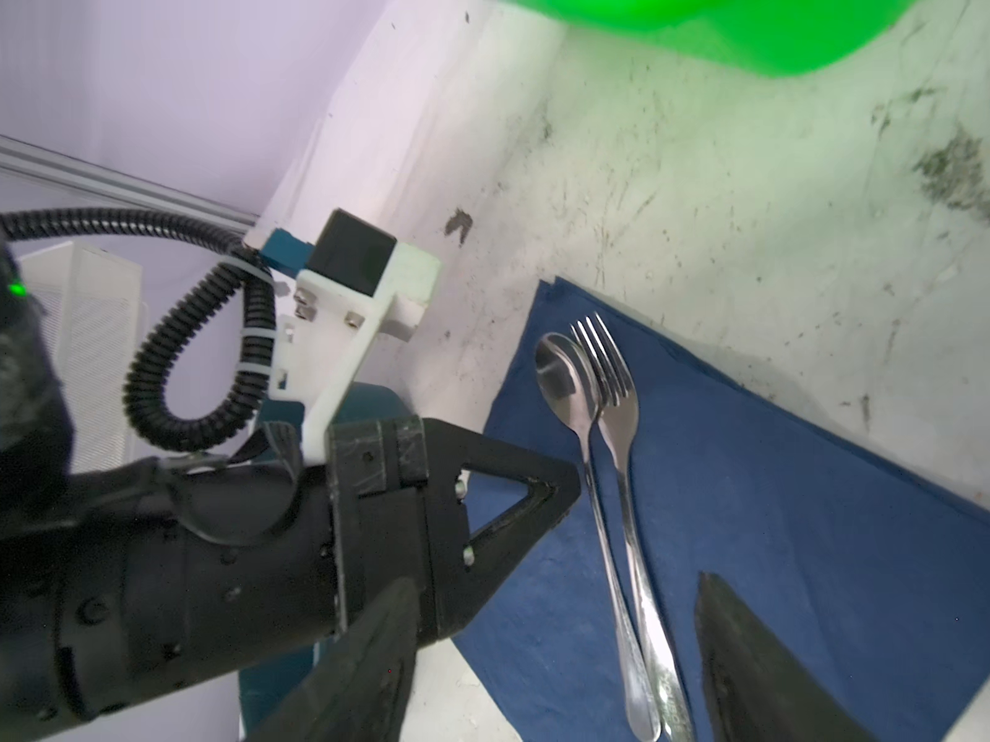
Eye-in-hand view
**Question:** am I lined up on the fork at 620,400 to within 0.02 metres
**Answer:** No

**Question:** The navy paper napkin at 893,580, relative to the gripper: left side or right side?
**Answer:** Right, judging by the image.

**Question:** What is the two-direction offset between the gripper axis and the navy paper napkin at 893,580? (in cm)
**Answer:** The gripper should go 10 centimetres to the right and 2 centimetres down.

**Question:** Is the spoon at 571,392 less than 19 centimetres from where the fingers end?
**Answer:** Yes

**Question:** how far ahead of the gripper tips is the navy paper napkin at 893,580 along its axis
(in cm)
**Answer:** The navy paper napkin at 893,580 is 2 centimetres ahead.

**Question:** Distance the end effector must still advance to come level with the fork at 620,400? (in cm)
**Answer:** Still 10 centimetres.

